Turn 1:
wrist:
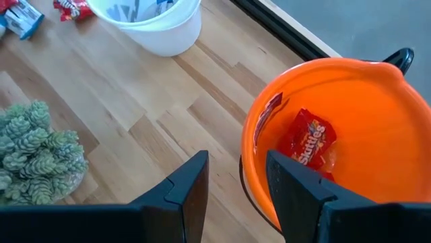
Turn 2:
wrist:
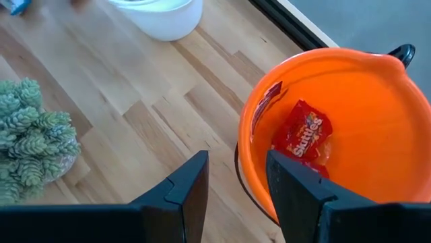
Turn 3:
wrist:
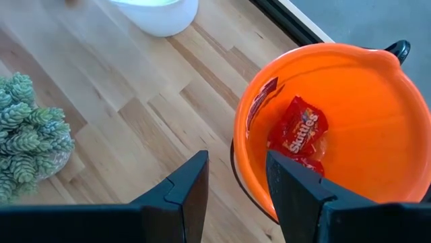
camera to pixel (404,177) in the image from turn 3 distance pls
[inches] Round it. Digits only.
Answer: 7
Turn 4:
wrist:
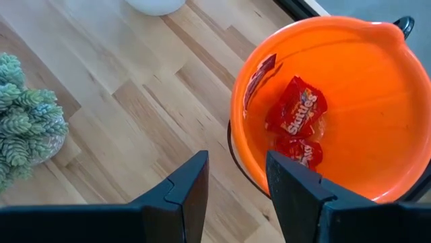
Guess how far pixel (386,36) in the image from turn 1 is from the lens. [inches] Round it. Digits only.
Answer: 48
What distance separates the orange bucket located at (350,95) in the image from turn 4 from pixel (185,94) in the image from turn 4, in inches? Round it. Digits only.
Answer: 8
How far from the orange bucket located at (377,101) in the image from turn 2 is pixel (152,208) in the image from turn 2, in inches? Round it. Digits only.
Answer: 10
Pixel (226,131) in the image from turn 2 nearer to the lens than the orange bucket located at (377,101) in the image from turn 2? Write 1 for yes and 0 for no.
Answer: 0
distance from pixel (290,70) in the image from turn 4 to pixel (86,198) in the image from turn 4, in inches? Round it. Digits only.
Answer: 13
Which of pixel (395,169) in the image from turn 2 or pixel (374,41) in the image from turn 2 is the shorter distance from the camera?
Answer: pixel (395,169) in the image from turn 2
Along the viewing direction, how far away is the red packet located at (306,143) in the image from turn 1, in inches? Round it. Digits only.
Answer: 12
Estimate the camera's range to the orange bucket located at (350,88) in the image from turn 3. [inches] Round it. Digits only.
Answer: 9
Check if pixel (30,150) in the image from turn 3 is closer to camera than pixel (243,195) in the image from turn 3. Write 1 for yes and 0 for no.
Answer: 1
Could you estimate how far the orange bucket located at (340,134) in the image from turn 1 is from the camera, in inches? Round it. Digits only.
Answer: 12
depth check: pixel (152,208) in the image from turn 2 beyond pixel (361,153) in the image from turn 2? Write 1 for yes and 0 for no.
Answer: 0
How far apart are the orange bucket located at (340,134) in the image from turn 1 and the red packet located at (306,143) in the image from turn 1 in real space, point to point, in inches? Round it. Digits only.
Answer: 2
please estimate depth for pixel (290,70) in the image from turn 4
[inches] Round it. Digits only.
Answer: 10
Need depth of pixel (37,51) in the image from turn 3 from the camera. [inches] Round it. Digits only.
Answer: 14
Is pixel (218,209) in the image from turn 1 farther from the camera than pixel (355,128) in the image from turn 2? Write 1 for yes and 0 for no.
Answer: 1
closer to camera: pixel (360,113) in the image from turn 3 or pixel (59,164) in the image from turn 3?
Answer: pixel (360,113) in the image from turn 3
